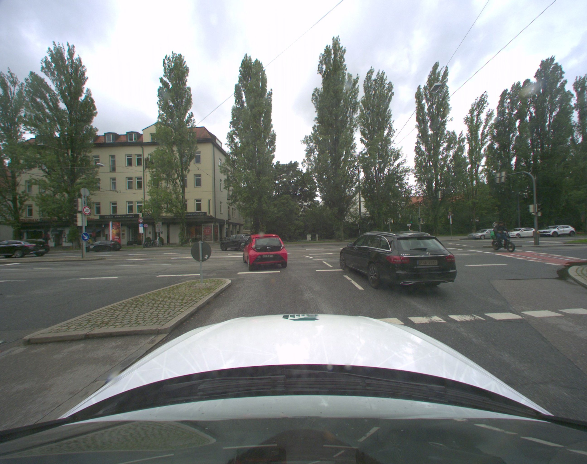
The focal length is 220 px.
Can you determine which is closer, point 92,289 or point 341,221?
point 92,289

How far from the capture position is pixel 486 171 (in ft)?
123

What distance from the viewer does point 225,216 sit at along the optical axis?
44462 millimetres

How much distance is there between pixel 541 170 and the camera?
38.6 meters

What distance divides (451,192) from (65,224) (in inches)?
2655

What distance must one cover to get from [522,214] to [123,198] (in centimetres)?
7245

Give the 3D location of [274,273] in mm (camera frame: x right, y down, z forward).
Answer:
(-862, 1559, 8189)

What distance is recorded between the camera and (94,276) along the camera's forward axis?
8.87m

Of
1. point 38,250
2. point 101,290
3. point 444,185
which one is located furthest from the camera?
point 444,185

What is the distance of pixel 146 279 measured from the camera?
26.0ft

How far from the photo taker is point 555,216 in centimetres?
3903

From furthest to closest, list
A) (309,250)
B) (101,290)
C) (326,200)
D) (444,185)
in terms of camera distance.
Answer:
1. (444,185)
2. (326,200)
3. (309,250)
4. (101,290)

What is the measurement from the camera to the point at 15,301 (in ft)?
18.4

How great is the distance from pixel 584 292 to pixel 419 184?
40.2m

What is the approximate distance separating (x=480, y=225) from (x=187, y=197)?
52526 mm

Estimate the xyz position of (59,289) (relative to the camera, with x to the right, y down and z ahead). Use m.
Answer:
(-7.43, 1.81, 6.85)

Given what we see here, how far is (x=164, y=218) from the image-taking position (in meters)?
36.5

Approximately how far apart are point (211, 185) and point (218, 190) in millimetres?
2932

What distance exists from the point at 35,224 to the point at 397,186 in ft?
214

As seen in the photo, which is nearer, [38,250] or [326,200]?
[38,250]

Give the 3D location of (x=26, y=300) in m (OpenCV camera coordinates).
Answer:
(-7.11, 1.80, 5.76)

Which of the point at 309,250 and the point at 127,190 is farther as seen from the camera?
the point at 127,190

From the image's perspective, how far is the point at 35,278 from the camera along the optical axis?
8.73m
